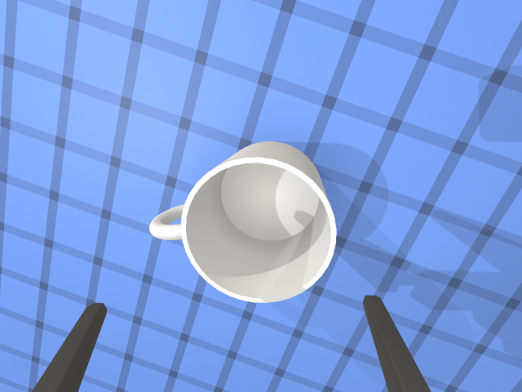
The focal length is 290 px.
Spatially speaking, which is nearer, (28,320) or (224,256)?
(224,256)

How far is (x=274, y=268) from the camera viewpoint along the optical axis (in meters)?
0.207

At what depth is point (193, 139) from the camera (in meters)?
0.243

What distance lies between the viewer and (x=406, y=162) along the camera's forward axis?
0.228 m

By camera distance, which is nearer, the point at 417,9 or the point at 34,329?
the point at 417,9

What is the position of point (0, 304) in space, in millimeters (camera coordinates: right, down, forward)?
(-284, 118, 318)

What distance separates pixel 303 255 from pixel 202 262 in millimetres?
70

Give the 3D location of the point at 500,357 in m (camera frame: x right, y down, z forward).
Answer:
(0.218, 0.147, 0.265)

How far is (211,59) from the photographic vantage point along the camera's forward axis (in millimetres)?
224

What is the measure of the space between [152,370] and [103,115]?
26.9cm

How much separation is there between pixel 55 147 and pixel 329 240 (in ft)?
0.823

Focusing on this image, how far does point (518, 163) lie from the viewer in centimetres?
21.9

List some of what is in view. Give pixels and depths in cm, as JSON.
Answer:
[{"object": "mug", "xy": [256, 224], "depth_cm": 25.3}]

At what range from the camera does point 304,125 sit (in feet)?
0.752

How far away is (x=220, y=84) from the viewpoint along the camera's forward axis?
0.228 m

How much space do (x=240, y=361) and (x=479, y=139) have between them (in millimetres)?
294

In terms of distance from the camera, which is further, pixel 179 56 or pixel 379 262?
pixel 379 262

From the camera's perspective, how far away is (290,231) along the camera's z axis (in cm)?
25.1
